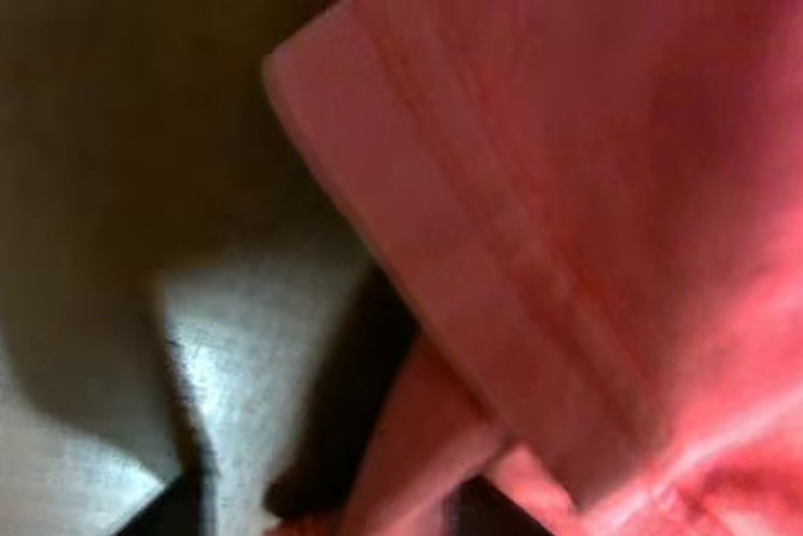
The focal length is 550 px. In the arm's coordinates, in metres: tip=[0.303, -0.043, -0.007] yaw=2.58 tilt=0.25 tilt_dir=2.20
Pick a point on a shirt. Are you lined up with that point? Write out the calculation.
Shirt: at (595, 252)
Going straight down, the gripper lands at: (316, 468)
Offset right in the picture ≈ 0.036 m
Offset up in the picture ≈ 0.046 m
Picture right, in the arm's axes = (cos(yaw), sin(yaw)) = (cos(2.58), sin(2.58)) = (-0.846, 0.533)
Picture up, in the arm's axes = (-sin(yaw), cos(yaw)) = (-0.533, -0.846)
Move = offset right · picture right + offset up · picture up = 0.036 · (-0.846, 0.533) + 0.046 · (-0.533, -0.846) = (-0.055, -0.020) m
Goal = tip + move = (0.303, -0.043) + (-0.055, -0.020) = (0.248, -0.063) m
Distance to move = √((-0.055)² + (-0.020)²) = 0.059 m
Lined up (within 0.02 m)? 0.059 ≥ 0.02, so no
